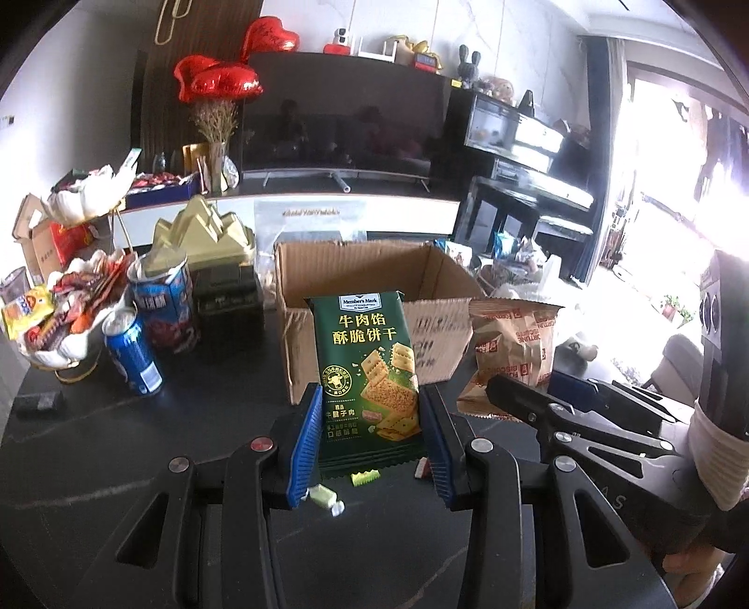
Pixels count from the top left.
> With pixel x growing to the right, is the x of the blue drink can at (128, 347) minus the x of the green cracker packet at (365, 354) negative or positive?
negative
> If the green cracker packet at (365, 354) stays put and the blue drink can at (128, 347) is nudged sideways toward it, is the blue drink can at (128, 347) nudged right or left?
right
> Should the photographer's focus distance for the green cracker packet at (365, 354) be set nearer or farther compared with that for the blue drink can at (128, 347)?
nearer
